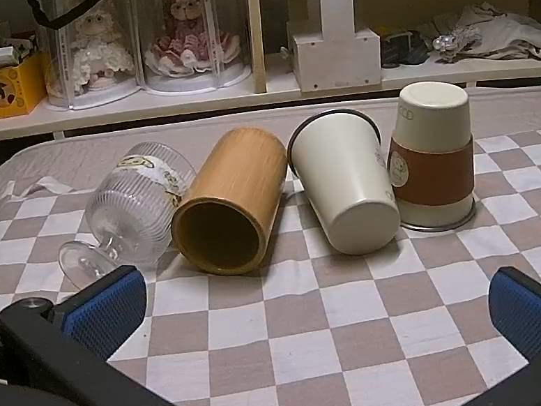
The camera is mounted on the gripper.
Q: Shove the white cup at 336,158 away from the cream tumbler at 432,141: does it go right or left in this picture?
A: left
Q: When the cream tumbler is dragged toward the photo's centre, which side of it leads, left or right?
A: left
Q: If the tan cylinder cup at 235,170 were shoved sideways into the white cup at 336,158, which side of the tan cylinder cup at 235,170 would take the hit, right or left, as the camera sees it?
A: right
